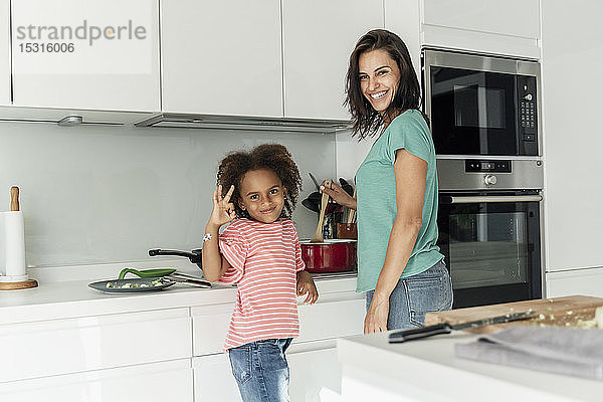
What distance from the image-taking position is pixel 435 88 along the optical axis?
240cm

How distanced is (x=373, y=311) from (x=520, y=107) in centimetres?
118

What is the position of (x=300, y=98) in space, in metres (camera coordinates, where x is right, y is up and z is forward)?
(0.00, 0.36, 2.45)

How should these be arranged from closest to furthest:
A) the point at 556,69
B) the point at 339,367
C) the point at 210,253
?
the point at 210,253 < the point at 339,367 < the point at 556,69

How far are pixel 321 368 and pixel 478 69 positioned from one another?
3.92 ft

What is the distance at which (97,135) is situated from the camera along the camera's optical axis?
2471mm

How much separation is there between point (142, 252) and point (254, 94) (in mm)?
706

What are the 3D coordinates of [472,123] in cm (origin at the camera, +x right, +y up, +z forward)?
(61, 28, 249)

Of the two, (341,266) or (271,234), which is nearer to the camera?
(271,234)

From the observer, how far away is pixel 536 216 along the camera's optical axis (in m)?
2.65

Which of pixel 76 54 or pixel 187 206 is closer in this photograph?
pixel 76 54

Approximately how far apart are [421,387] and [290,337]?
1.12 meters

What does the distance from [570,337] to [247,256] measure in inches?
48.7

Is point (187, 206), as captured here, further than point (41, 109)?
Yes

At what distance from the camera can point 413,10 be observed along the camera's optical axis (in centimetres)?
241

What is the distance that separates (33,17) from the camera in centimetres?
208

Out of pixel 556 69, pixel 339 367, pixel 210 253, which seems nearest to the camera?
pixel 210 253

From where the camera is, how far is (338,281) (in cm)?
227

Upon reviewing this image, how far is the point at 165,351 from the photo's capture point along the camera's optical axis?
2.00 metres

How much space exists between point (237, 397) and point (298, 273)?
412mm

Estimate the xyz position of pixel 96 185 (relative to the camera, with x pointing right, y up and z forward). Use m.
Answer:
(-0.72, 0.05, 2.46)

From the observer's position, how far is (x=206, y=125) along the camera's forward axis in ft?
8.31

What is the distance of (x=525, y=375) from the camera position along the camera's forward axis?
78 cm
